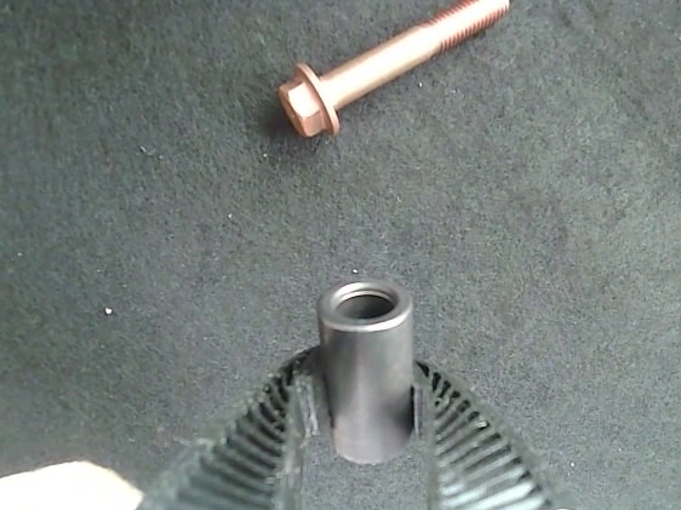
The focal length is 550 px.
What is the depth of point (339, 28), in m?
0.17
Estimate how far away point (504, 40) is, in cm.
17.9
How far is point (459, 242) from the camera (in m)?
0.19
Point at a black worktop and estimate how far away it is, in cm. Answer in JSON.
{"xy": [606, 241], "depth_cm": 19.9}
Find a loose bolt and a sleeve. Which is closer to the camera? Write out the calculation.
Loose bolt: pixel (388, 61), depth ≈ 16.0 cm
Sleeve: pixel (365, 351), depth ≈ 10.6 cm
Depths: 10.6 < 16.0
Closer to the camera: sleeve
